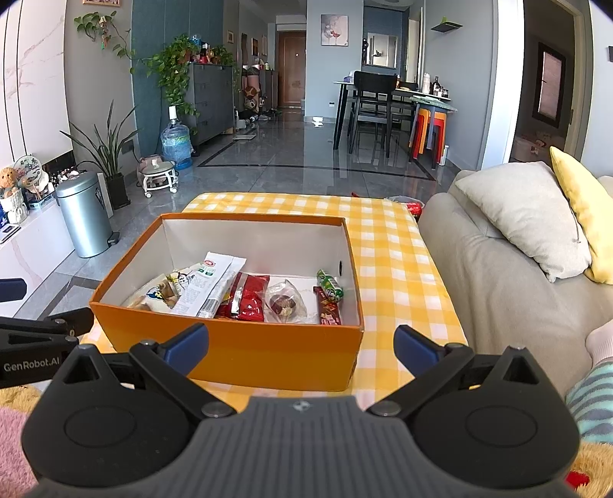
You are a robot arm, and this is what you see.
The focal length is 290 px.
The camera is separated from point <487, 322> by 48 cm.
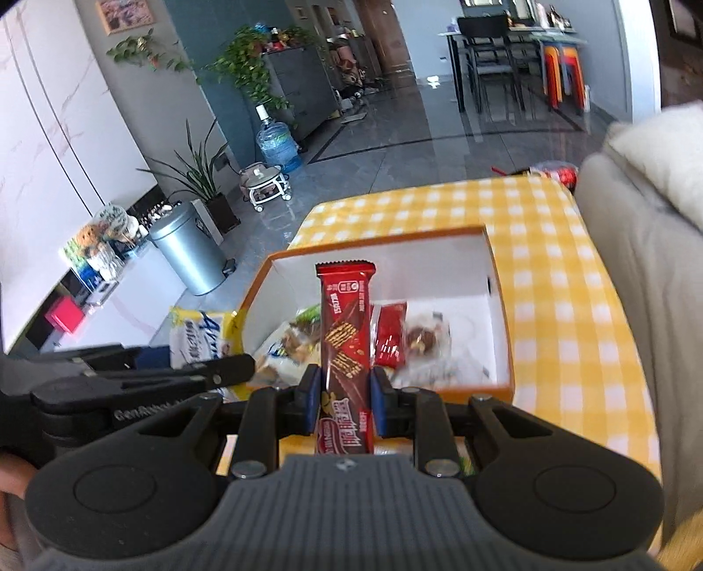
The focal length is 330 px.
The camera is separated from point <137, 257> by 132 cm.
